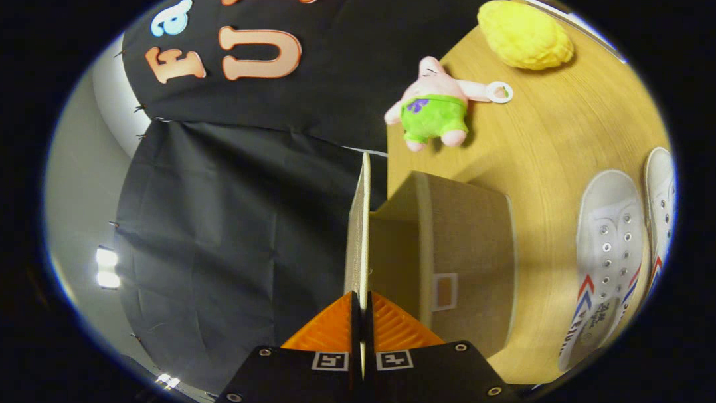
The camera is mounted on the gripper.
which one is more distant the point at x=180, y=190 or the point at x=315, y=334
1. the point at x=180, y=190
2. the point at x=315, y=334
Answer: 1
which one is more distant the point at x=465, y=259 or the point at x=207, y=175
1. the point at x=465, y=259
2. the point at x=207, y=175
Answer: 2
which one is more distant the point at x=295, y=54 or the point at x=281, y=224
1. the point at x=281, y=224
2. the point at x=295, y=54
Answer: 1
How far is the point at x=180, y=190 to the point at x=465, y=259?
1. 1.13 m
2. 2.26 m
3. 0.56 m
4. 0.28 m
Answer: 1
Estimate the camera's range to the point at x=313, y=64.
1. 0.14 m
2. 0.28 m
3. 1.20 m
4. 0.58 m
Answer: 4
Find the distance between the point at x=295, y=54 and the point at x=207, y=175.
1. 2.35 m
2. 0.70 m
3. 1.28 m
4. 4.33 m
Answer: 2
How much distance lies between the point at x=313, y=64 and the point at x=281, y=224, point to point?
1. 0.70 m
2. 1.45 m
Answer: 1
